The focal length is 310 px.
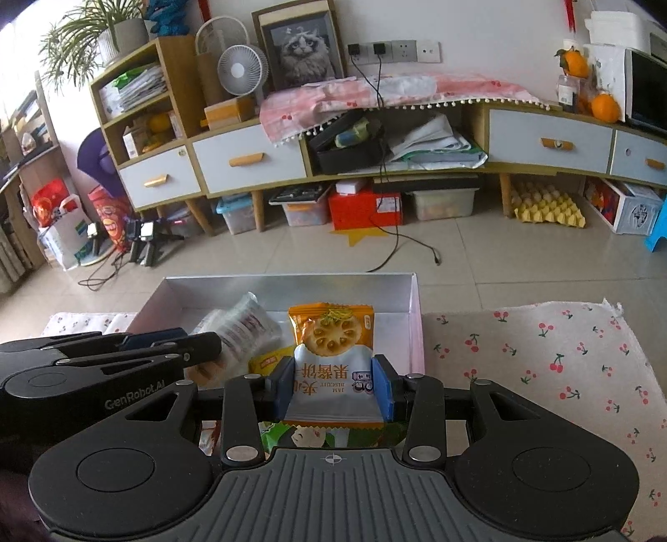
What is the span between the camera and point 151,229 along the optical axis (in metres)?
1.06

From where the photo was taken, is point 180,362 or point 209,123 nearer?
point 180,362

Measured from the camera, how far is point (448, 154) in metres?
0.79

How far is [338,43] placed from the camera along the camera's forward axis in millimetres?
819

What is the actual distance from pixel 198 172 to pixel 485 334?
40.30 inches

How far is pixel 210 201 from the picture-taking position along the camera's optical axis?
1108 millimetres

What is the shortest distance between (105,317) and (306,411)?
37.7cm

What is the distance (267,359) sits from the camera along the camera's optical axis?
0.22 metres

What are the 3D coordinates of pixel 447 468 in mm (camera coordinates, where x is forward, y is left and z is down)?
(53, -23, 37)

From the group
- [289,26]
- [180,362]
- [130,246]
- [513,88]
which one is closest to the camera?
[180,362]

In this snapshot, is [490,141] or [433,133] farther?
[433,133]

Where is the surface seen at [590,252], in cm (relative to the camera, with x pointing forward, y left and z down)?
(74.4, -82.0, -11.3)

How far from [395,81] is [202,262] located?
0.88 metres

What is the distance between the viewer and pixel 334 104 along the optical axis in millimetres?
763

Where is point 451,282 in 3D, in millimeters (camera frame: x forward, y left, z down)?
(766, -302, -12)

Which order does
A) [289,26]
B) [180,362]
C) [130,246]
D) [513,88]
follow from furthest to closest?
[130,246]
[289,26]
[513,88]
[180,362]

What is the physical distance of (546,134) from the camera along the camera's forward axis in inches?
26.78

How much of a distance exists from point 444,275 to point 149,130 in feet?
3.97

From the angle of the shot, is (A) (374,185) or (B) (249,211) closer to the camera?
(A) (374,185)

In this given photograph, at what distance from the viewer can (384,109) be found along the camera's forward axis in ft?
2.74

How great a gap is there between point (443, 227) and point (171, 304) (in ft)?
2.83

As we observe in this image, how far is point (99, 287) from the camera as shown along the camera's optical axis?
1.07 metres

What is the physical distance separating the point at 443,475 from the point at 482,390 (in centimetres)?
3.9
